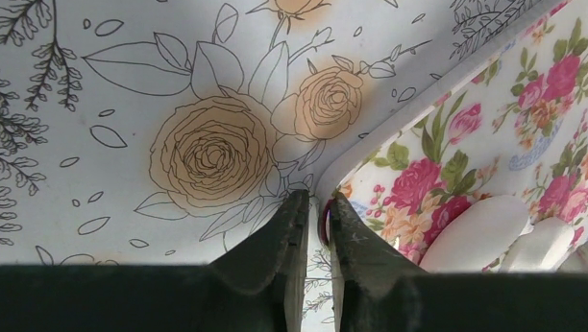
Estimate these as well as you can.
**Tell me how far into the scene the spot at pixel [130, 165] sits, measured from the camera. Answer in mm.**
Approx. 118 mm

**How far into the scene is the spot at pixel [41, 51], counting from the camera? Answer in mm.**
Approx. 96 mm

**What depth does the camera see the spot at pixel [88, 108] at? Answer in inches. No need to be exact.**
Approx. 4 in

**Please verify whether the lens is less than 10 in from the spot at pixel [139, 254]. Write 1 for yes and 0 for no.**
1

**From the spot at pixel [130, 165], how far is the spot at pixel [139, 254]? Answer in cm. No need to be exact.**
Approx. 3 cm

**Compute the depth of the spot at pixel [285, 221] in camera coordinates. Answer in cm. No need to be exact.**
Approx. 11 cm

